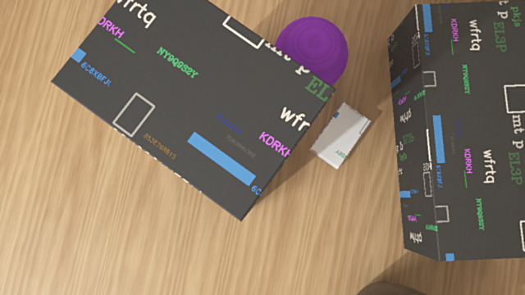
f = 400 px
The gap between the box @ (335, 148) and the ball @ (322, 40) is 2 centimeters.
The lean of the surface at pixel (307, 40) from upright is 79°.
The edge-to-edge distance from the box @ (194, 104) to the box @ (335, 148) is 1 centimeter.
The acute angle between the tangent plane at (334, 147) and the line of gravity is 90°.
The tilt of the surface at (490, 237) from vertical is 90°.
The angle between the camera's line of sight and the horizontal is 83°.
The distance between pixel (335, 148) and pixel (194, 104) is 21 centimeters.
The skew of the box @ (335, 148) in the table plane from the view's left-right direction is 54°.
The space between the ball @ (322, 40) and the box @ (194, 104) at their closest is 3 centimeters.
